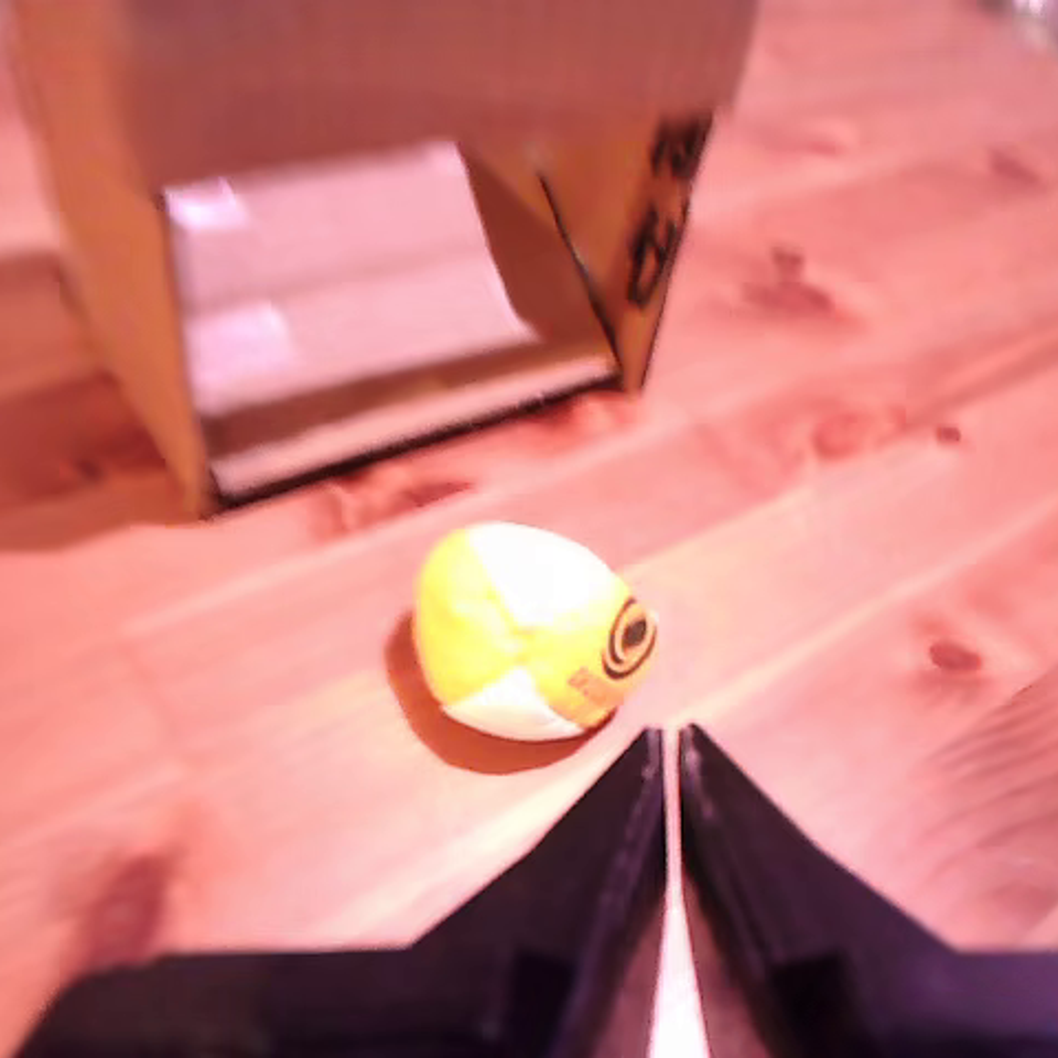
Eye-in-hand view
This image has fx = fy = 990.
Q: Does the footbag at (527,631) measure less than 0.03 meters from side to side?
A: Nope
Q: Quick one: the tower at (358,223) or the footbag at (527,631), which is farther out from the camera? Tell me briefly.
A: The tower is deeper.
